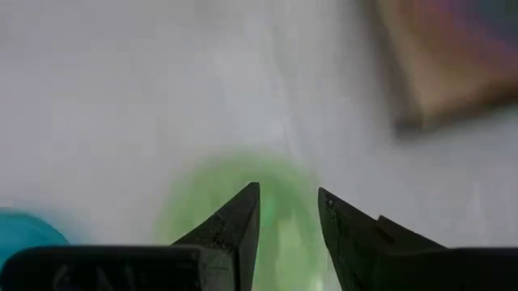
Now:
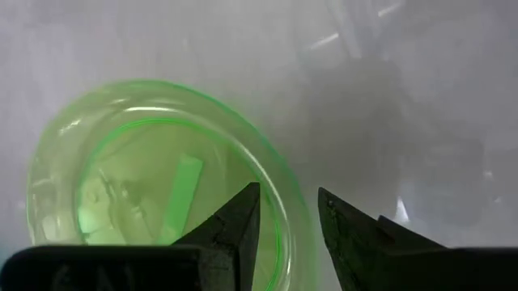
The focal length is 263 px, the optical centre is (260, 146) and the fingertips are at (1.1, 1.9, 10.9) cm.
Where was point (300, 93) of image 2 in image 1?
[337, 176]
